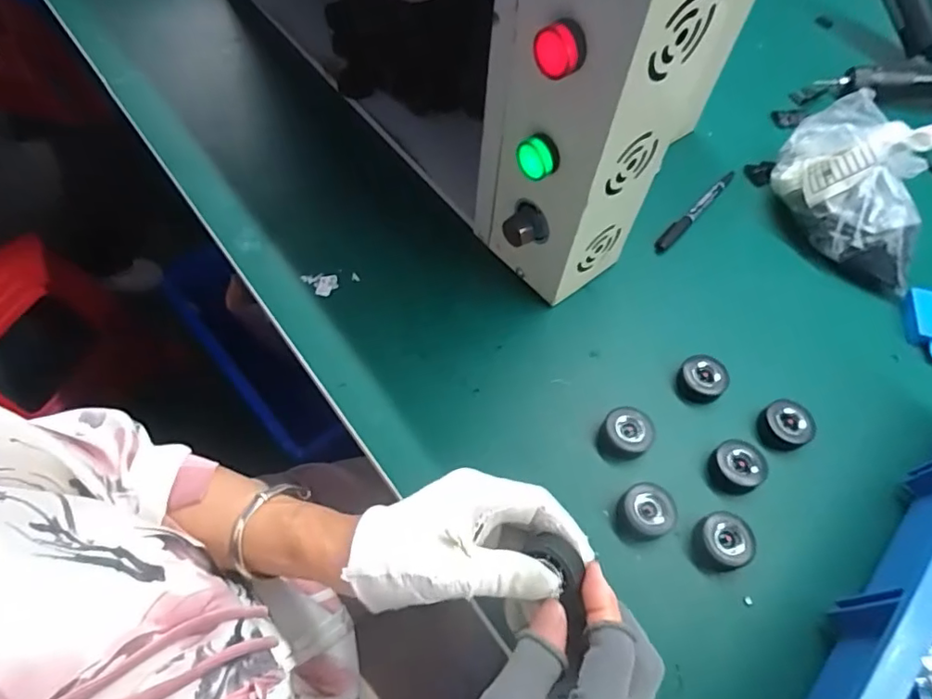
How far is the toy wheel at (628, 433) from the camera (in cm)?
42.9
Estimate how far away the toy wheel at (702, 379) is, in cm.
45.4
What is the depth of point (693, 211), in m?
0.55
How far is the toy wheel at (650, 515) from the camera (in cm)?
39.8
